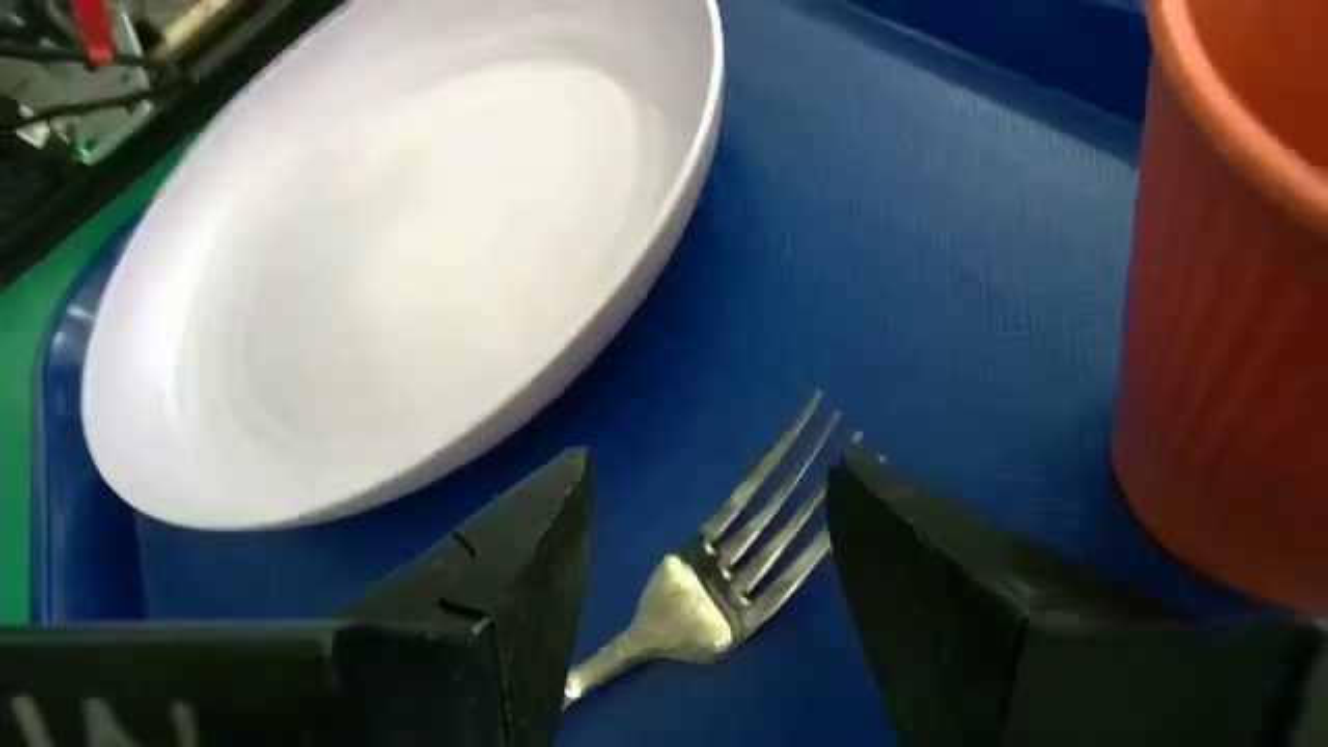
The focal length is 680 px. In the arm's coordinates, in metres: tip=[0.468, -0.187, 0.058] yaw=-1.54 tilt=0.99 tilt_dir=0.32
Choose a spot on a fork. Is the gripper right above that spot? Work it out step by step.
Fork: at (708, 604)
Where the gripper would land: (797, 564)
Error right in the picture ≈ -0.020 m
Error up in the picture ≈ -0.007 m
Picture right, in the arm's axes = (cos(yaw), sin(yaw)) = (cos(-1.54), sin(-1.54)) = (0.031, -1.000)
Picture up, in the arm's axes = (-sin(yaw), cos(yaw)) = (1.000, 0.031)
Move = error right · picture right + error up · picture up = -0.020 · (0.031, -1.000) + (-0.007) · (1.000, 0.031) = (-0.008, 0.020) m
New position = tip + move = (0.468, -0.187) + (-0.008, 0.020) = (0.460, -0.167) m
Length of the move = √((-0.008)² + 0.020²) = 0.022 m
Lined up (within 0.02 m)? 0.022 ≥ 0.02, so no
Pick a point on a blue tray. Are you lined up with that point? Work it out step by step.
Blue tray: at (897, 270)
Where the gripper would land: (797, 564)
Error right in the picture ≈ 0.033 m
Error up in the picture ≈ 0.070 m
Picture right, in the arm's axes = (cos(yaw), sin(yaw)) = (cos(-1.54), sin(-1.54)) = (0.031, -1.000)
Picture up, in the arm's axes = (-sin(yaw), cos(yaw)) = (1.000, 0.031)
Move = error right · picture right + error up · picture up = 0.033 · (0.031, -1.000) + 0.070 · (1.000, 0.031) = (0.071, -0.031) m
New position = tip + move = (0.468, -0.187) + (0.071, -0.031) = (0.539, -0.218) m
Length of the move = √(0.071² + (-0.031)²) = 0.077 m
Lined up (within 0.02 m)? 0.077 ≥ 0.02, so no
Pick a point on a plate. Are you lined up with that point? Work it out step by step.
Plate: at (403, 241)
Where the gripper would land: (797, 564)
Error right in the picture ≈ -0.131 m
Error up in the picture ≈ 0.129 m
Picture right, in the arm's axes = (cos(yaw), sin(yaw)) = (cos(-1.54), sin(-1.54)) = (0.031, -1.000)
Picture up, in the arm's axes = (-sin(yaw), cos(yaw)) = (1.000, 0.031)
Move = error right · picture right + error up · picture up = -0.131 · (0.031, -1.000) + 0.129 · (1.000, 0.031) = (0.125, 0.135) m
New position = tip + move = (0.468, -0.187) + (0.125, 0.135) = (0.593, -0.052) m
Length of the move = √(0.125² + 0.135²) = 0.184 m
Lined up (within 0.02 m)? 0.184 ≥ 0.02, so no
